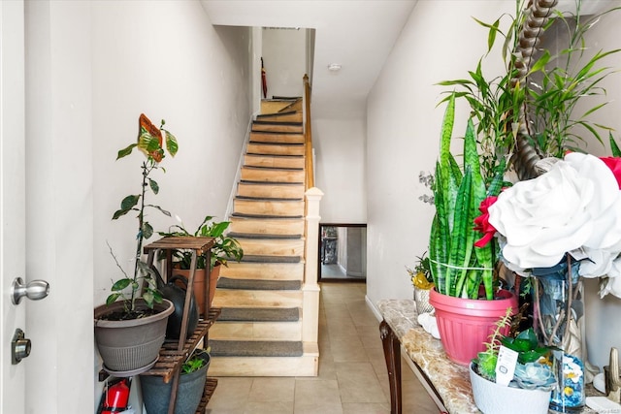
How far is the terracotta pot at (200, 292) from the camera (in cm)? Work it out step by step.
Endpoints: (200, 268), (200, 314)
Real span ≈ 25.6 cm
Span in the image = 314 - 268 = 46 px
Focal length ≈ 350 px
Depth = focal length * real span / span in the image = 350 * 25.6 / 46 = 194.8 cm
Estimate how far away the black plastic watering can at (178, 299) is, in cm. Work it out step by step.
Endpoints: (154, 266), (167, 339)
Real span ≈ 32.9 cm
Span in the image = sqrt((167 - 154)^2 + (339 - 266)^2) = 74 px
Depth = focal length * real span / span in the image = 350 * 32.9 / 74 = 155.6 cm
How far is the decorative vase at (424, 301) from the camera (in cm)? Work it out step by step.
Endpoints: (417, 287), (420, 314)
Real span ≈ 10.8 cm
Span in the image = sqrt((420 - 417)^2 + (314 - 287)^2) = 27 px
Depth = focal length * real span / span in the image = 350 * 10.8 / 27 = 140.0 cm
